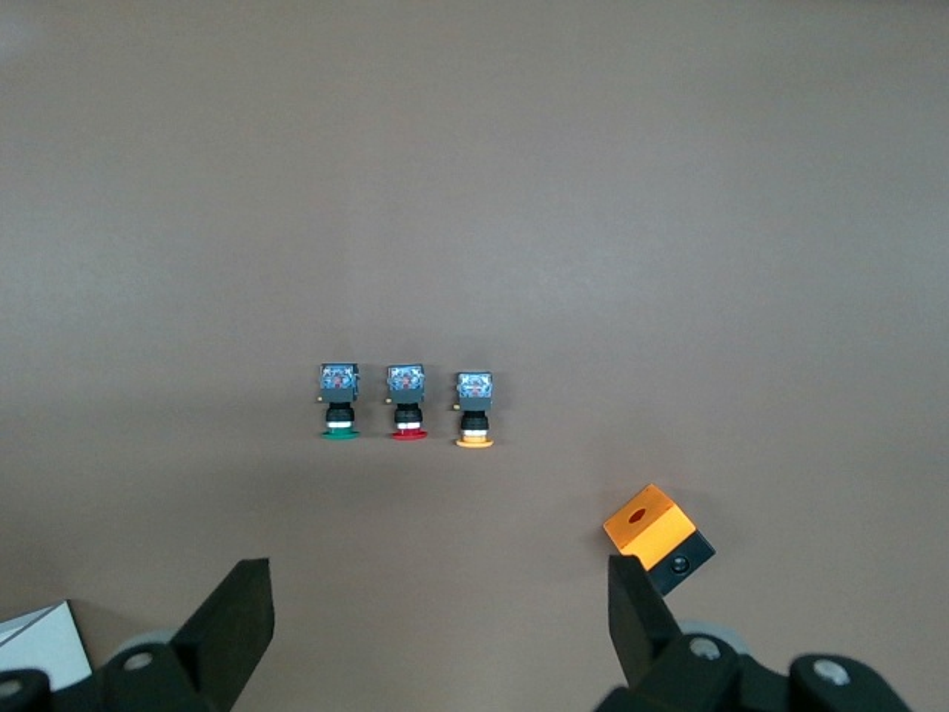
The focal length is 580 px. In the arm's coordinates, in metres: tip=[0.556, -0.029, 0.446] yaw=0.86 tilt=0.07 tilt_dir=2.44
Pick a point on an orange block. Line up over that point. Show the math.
Orange block: at (650, 525)
Spot straight below the gripper: (463, 396)
Offset right in the image: about 0.180 m
Offset up in the image: about -0.125 m
Image right, in the arm's axes = (cos(yaw), sin(yaw)) = (cos(0.86), sin(0.86)) = (0.652, 0.758)
Image up, in the arm's axes = (-sin(yaw), cos(yaw)) = (-0.758, 0.652)
Move = offset right * image right + offset up * image up = 0.180 * (0.652, 0.758) + (-0.125) * (-0.758, 0.652) = (0.212, 0.055) m
New position = tip + move = (0.556, -0.029) + (0.212, 0.055) = (0.768, 0.026) m
Distance to move = sqrt(0.212^2 + 0.055^2) = 0.219 m
Lined up already (within 0.02 m)? 0.219 >= 0.02, so no
